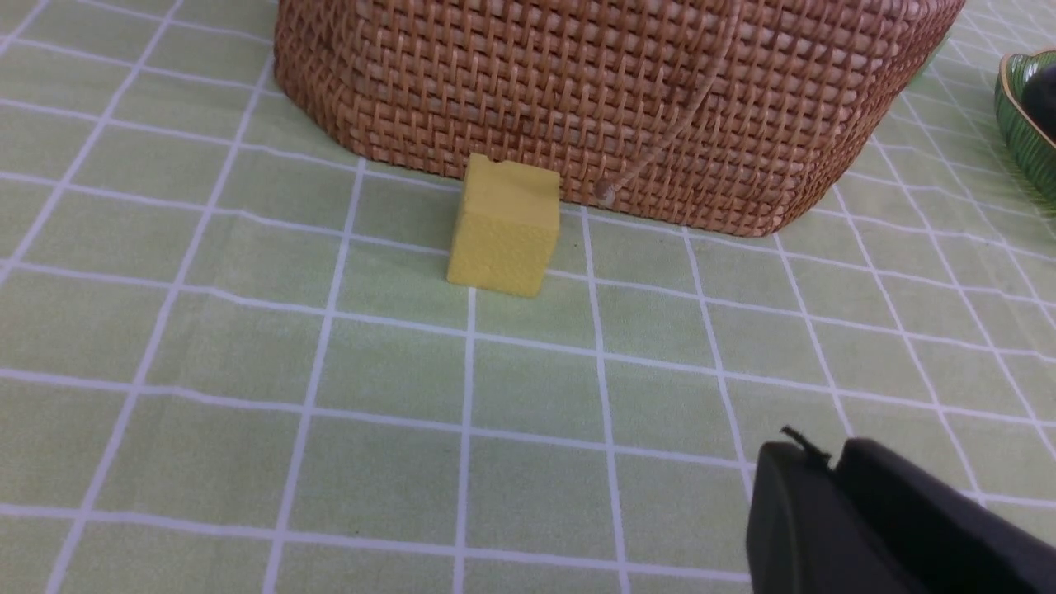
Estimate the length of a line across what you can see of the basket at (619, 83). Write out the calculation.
Actual span ≈ 23.0 cm
Edges: (312, 118), (882, 118)
Span in pixels = 882 - 312 = 570 px
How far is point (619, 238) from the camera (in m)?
0.311
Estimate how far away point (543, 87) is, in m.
0.267
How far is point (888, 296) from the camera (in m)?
0.347
